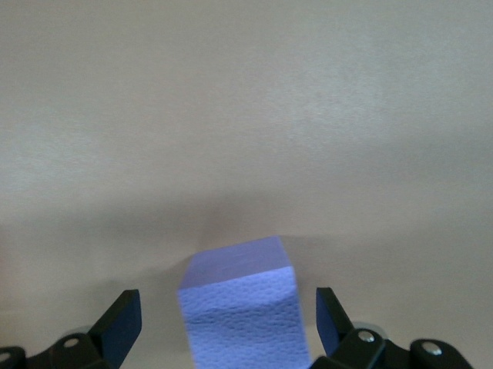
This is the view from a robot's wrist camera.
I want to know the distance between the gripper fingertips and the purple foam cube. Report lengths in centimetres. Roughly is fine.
The fingertips are 2cm from the purple foam cube.
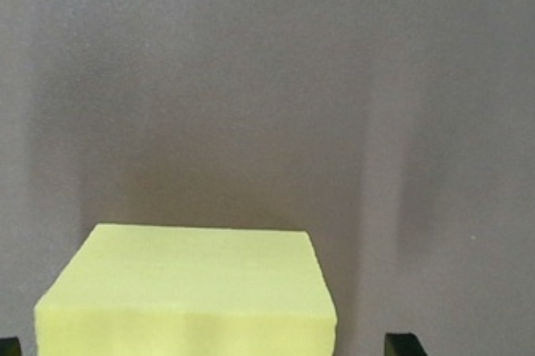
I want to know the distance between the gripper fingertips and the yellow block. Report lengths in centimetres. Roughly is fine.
The fingertips are 4cm from the yellow block.
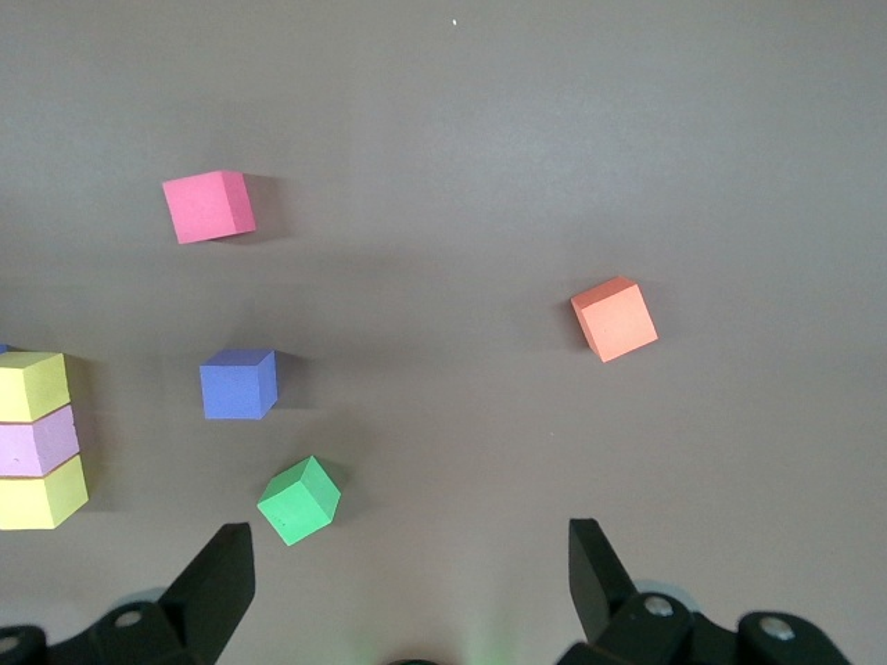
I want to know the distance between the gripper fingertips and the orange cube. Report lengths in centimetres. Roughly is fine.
The fingertips are 42cm from the orange cube.
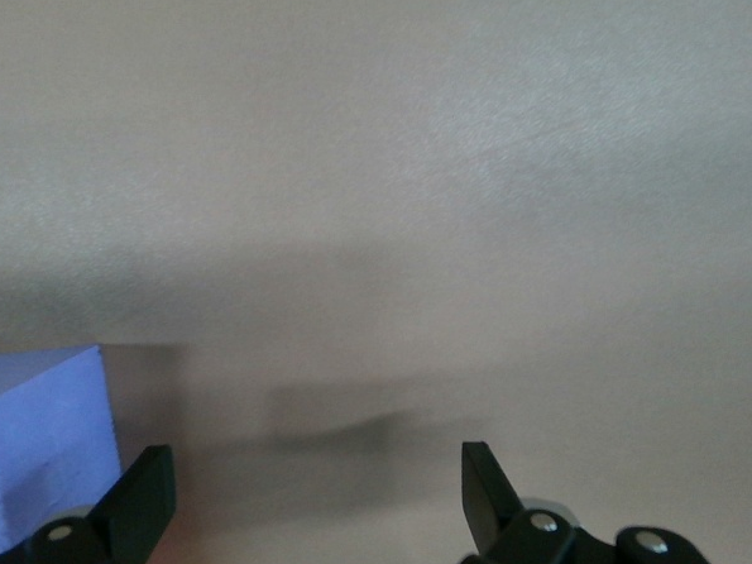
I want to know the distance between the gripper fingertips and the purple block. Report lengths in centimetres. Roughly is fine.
The fingertips are 9cm from the purple block.
